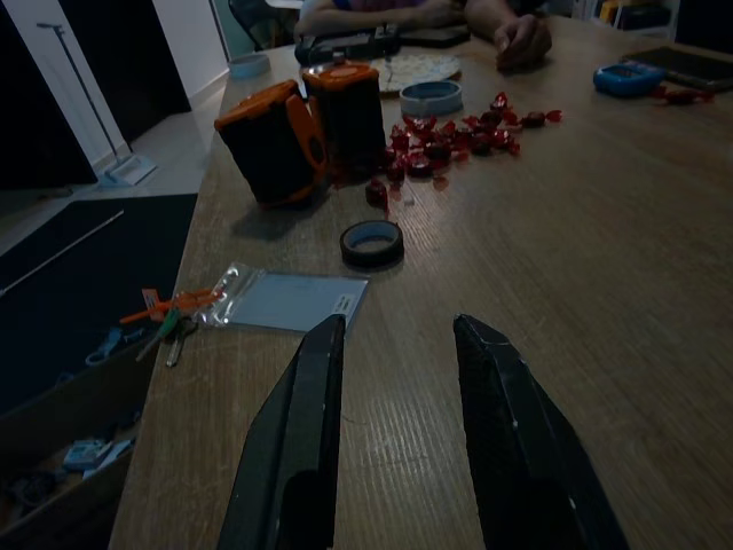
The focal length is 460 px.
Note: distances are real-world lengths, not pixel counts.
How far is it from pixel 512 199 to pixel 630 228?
0.091 m

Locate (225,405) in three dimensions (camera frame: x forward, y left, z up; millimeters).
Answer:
(252, 80, -71)

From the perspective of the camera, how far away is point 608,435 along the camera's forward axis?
209 millimetres

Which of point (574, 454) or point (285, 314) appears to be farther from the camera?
point (285, 314)

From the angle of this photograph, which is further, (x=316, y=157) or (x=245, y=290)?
(x=316, y=157)

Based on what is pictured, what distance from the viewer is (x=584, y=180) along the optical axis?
1.282ft

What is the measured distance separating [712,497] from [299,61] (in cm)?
85.9

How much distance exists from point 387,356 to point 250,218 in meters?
0.216

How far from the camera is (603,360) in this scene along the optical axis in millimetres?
243

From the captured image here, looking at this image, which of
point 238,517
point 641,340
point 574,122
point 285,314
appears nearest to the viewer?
point 238,517

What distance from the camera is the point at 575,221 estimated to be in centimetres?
34.5

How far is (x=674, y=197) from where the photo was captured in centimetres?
35.2

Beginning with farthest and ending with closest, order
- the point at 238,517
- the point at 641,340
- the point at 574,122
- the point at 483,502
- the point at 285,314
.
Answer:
the point at 574,122, the point at 285,314, the point at 641,340, the point at 483,502, the point at 238,517

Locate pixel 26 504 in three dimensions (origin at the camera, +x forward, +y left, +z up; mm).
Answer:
(881, 665, -440)

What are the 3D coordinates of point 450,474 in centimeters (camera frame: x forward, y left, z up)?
(20.5, -3.5, -8.9)

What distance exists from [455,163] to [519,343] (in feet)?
0.791

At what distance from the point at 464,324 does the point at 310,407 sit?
0.155 ft

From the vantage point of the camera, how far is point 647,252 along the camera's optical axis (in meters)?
0.306

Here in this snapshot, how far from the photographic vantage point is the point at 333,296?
0.313m

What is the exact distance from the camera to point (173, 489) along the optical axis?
21.7cm

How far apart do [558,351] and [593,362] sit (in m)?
0.018

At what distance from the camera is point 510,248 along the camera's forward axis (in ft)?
1.083
